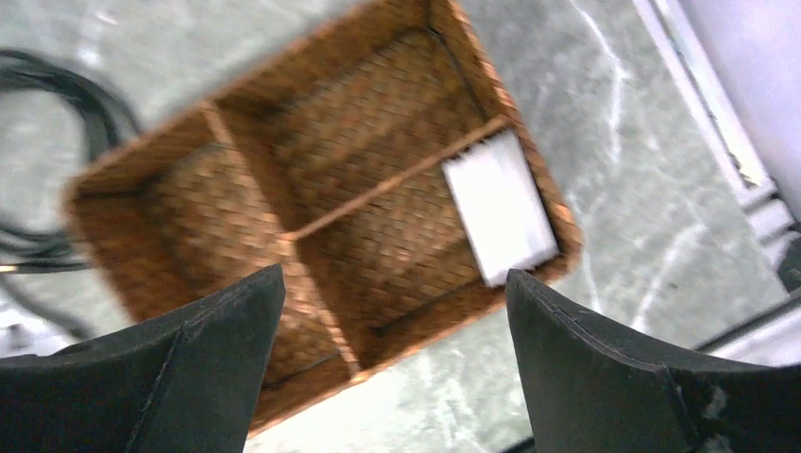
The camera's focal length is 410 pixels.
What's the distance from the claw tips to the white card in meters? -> roughly 0.127 m
